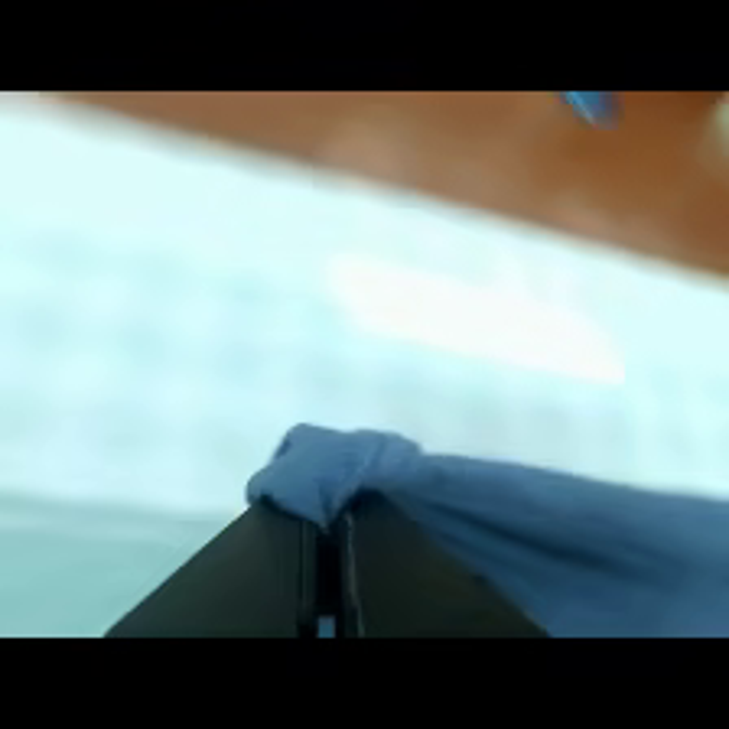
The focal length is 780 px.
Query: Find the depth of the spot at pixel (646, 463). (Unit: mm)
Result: 745
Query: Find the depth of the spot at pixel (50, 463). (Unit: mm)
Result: 516
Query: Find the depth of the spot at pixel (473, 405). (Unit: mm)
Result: 688
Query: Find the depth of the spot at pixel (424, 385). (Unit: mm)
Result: 675
